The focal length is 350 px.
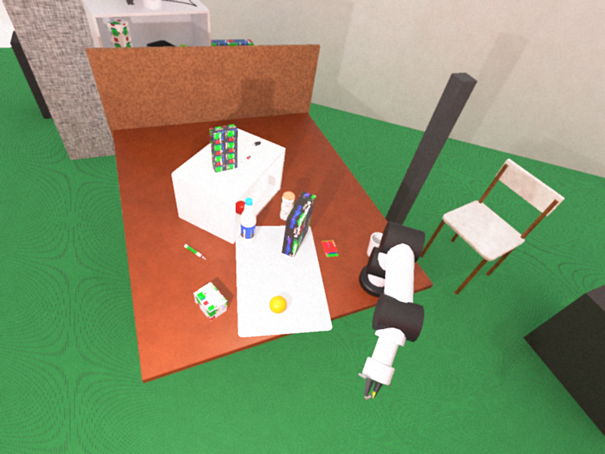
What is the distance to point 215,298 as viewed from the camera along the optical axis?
47.06 inches

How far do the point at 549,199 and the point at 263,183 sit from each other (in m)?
1.827

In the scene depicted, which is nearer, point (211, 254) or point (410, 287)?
point (410, 287)

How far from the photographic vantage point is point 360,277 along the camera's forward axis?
138.8 cm

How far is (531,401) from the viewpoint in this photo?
2146mm

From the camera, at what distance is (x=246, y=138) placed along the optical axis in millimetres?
1541

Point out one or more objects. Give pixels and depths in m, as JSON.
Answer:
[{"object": "box", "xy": [224, 147], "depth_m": 1.297}, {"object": "bottle", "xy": [248, 223], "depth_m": 1.347}, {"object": "card", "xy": [330, 248], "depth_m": 1.498}]

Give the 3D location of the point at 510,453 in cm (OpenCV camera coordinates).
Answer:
(114.6, 125.0, 193.3)

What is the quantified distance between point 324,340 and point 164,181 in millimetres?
1351

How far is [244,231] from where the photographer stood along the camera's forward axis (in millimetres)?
1386

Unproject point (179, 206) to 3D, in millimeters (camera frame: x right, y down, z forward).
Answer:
(-507, -83, 1444)

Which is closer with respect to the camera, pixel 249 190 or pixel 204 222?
pixel 204 222

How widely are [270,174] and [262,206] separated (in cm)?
17.2

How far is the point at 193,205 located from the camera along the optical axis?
1.393m

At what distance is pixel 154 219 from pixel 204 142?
0.586 metres

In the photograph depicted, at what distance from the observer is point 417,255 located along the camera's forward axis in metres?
1.114

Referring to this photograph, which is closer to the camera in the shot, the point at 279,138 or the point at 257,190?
the point at 257,190

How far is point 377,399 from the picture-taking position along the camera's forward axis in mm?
2024
